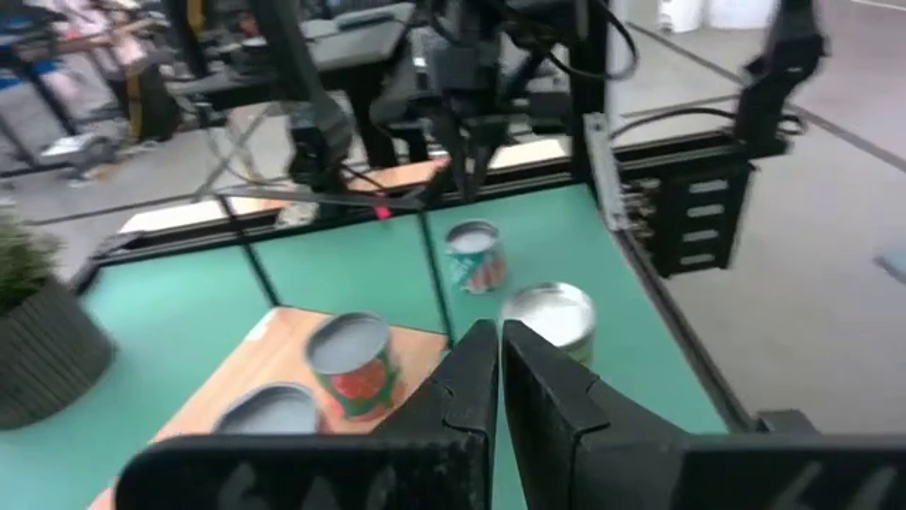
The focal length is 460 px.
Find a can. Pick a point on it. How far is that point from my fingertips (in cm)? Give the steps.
Where the fingertips would meet: at (499, 339), depth ≈ 11.0 cm
Can: at (473, 238), depth ≈ 49.3 cm
Ahead = object depth − fingertip depth = 49.3 − 11.0 = 38.3 cm
Right of the fingertips ≈ 0.7 cm
Down from the fingertips ≈ -4.1 cm
Distance = √(ahead² + right² + down²) = √(38.3² + 0.7² + (-4.1)²) = 38.5 cm
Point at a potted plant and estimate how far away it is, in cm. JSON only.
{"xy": [58, 349], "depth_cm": 45.6}
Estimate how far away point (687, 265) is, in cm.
71.8
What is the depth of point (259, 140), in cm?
329.4
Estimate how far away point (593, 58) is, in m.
0.55
